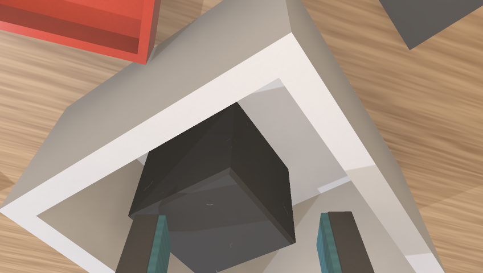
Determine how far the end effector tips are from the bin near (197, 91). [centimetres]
The bin near (197, 91) is 5.1 centimetres away.
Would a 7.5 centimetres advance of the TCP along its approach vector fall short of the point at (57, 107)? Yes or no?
no
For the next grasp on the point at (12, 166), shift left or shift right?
Left, I think.
